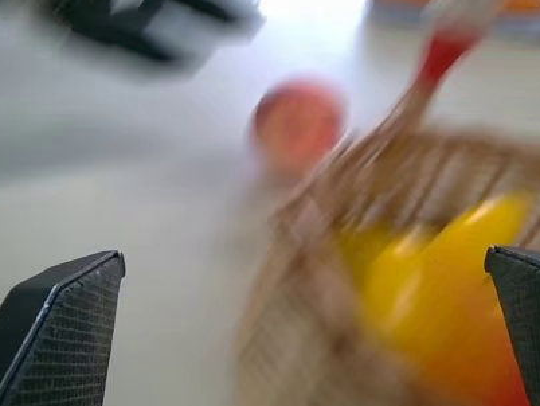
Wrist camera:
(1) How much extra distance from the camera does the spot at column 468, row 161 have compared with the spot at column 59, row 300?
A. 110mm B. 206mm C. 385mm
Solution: B.
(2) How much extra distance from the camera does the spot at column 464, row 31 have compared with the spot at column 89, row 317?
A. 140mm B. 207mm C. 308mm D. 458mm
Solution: A.
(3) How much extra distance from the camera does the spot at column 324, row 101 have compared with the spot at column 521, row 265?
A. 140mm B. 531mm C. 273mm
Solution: C.
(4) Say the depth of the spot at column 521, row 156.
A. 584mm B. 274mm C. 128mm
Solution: B.
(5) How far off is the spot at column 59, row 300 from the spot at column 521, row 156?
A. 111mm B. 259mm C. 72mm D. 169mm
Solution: B.
